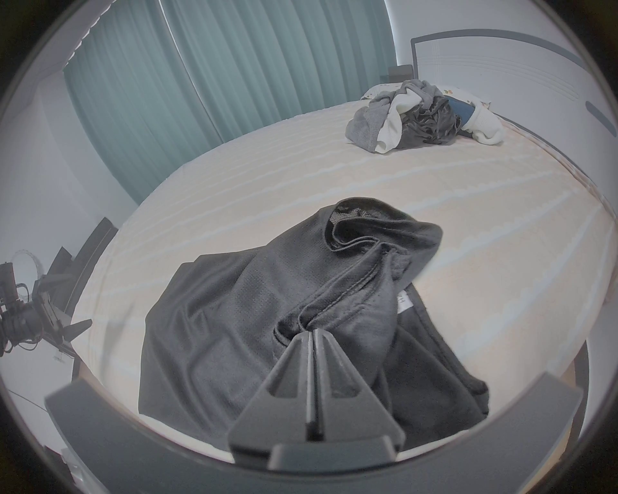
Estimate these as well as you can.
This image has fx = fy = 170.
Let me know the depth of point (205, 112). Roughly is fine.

about 109 centimeters

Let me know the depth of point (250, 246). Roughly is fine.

about 21 centimeters

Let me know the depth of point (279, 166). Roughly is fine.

about 36 centimeters

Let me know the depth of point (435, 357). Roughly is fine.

about 8 centimeters

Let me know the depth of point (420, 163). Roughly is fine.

about 24 centimeters

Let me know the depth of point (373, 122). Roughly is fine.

about 27 centimeters

